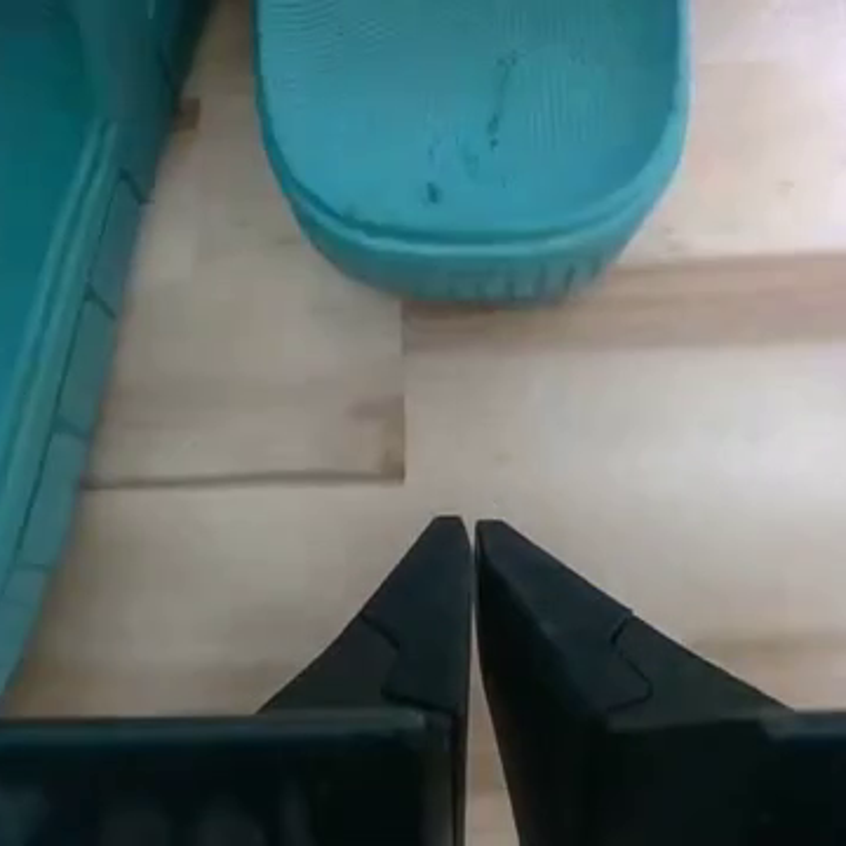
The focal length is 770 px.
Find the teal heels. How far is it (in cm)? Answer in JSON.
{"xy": [466, 142], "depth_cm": 14.0}
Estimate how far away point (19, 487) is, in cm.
13.1
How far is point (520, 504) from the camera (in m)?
0.15
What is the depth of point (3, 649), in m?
0.13
